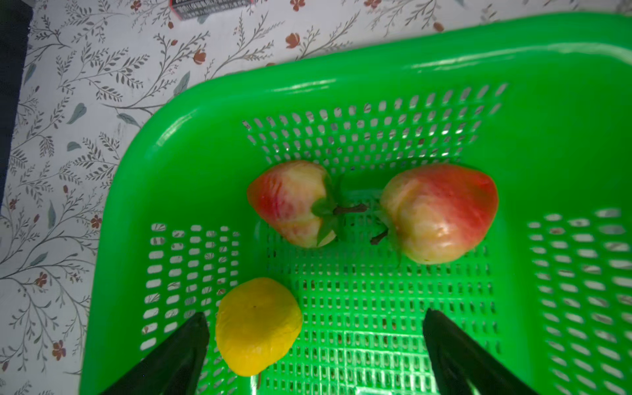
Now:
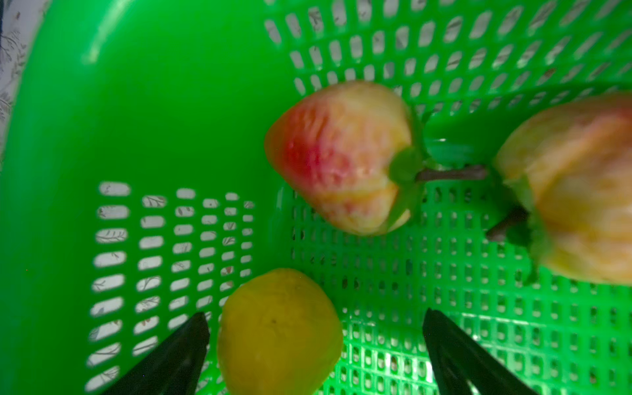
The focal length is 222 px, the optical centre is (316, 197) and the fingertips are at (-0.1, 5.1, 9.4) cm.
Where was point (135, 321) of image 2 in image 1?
[165, 310]
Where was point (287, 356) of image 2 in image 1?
[263, 326]
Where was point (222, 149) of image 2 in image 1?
[219, 198]
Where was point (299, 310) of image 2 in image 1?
[271, 300]
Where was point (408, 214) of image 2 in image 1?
[334, 233]
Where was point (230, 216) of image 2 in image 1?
[223, 242]
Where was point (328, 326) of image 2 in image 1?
[288, 309]
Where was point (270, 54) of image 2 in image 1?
[249, 147]
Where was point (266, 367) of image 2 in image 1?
[250, 335]
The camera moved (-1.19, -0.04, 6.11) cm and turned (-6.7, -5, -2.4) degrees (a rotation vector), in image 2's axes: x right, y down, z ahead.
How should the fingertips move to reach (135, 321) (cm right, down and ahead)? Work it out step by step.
Same point in image 1: (165, 310)
Lens distortion: small
Corrected for the turn = (165, 310) rotated by (6.7, 5, 2.4) degrees = (194, 269)
Shift in x = 194 - 135 = 59 px
Pixels from centre = 194 - 316 = -122 px
Depth = (focal length * move right - pixels from centre * move ahead) / shift = (222 * (-1.19) - (-122) * 6.11) / 59 = (-264.18 - (-745.42)) / 59 = 481.24 / 59 = 8.2 cm
Right of the camera: about -6.7 cm
Down from the camera: about 4.3 cm
Offset = (right, down, depth) - fingertips = (-6.7, 4.3, 8.2) - (-0.1, 5.1, 9.4) = (-6.6, -0.8, -1.2) cm
Between the fingers? no
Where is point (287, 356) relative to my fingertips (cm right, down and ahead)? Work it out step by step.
Same point in image 1: (263, 326)
Lens distortion: small
Corrected for the turn = (263, 326) rotated by (6.7, 5, 2.4) degrees = (281, 290)
Shift in y = 290 - 356 = -66 px
Pixels from centre = 290 - 197 = 93 px
Depth = (focal length * move down - pixels from centre * move ahead) / shift = (222 * (-0.04) - 93 * 6.11) / (-66) = (-8.88 - 568.23) / (-66) = -577.11 / (-66) = 8.7 cm
Right of the camera: about -1.1 cm
Down from the camera: about 5.9 cm
Offset = (right, down, depth) - fingertips = (-1.1, 5.9, 8.7) - (-0.1, 5.1, 9.4) = (-1.0, 0.8, -0.7) cm
Between the fingers? yes
